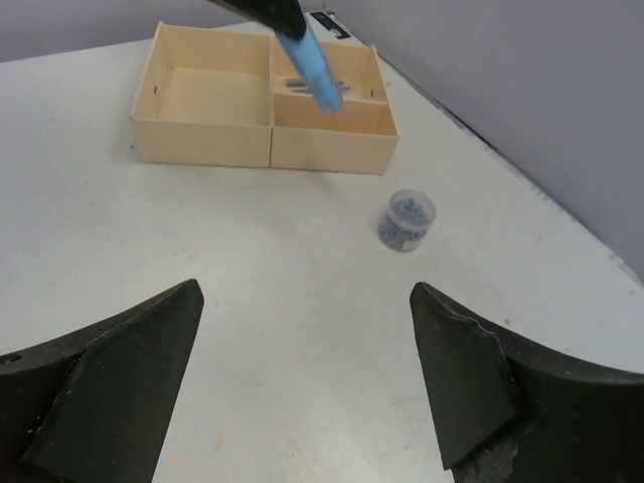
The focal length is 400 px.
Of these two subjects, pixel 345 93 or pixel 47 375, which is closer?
pixel 47 375

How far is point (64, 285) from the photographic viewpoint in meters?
0.405

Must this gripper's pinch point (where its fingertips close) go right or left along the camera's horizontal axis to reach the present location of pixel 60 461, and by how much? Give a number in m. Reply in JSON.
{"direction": "left", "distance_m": 0.043}

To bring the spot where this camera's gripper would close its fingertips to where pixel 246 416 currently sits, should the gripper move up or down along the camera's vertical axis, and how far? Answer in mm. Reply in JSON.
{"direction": "down", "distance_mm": 139}

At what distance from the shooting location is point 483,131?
2.249ft

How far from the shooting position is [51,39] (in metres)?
0.638

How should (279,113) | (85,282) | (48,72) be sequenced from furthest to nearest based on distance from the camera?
1. (48,72)
2. (279,113)
3. (85,282)

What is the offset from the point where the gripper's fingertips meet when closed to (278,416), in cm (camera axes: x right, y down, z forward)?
(-3.5, 14.1, 21.6)

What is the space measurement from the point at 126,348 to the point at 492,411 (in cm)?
8.4

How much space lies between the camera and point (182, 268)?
17.22 inches

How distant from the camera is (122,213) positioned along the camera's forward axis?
465mm

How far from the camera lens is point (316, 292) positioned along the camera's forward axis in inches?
17.57

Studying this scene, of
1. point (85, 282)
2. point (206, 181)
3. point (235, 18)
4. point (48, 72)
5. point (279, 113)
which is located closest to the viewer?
point (85, 282)

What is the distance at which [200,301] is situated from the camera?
151 millimetres

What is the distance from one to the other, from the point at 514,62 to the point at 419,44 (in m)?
0.196

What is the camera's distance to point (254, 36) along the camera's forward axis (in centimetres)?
60.5

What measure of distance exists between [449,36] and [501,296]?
45.7cm

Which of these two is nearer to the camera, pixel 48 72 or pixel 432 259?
pixel 432 259

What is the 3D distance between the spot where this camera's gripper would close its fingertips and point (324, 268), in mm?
317

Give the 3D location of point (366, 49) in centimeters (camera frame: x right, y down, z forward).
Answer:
(7.3, -32.3, 64.1)

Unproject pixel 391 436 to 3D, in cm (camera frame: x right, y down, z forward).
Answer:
(6.6, 17.9, 37.1)

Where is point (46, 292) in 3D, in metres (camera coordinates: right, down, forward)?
(-0.281, 0.046, 0.397)

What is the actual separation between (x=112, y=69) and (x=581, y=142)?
72.0cm

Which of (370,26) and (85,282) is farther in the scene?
(370,26)

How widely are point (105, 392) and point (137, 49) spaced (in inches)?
28.71

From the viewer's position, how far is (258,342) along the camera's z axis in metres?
0.403

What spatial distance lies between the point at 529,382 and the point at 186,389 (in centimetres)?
35.7
